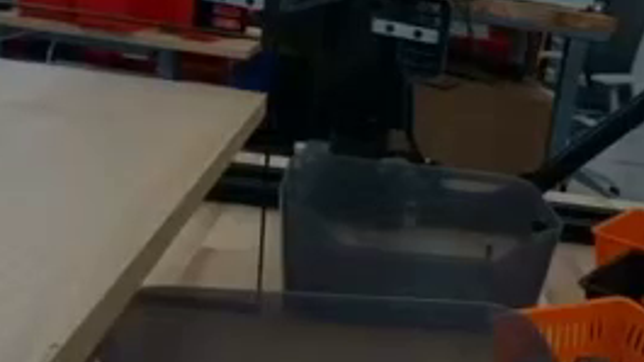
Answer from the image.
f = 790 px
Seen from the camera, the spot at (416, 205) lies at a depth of 67.3cm.
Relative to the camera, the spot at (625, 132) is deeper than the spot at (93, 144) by 37.3cm.
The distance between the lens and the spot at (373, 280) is 55.3cm.
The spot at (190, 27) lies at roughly 289.5cm from the camera.
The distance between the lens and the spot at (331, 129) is 75.8cm.
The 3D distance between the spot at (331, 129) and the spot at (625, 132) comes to 29.3cm.
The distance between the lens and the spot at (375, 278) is 55.2cm.
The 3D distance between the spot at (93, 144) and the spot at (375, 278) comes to 22.8cm.
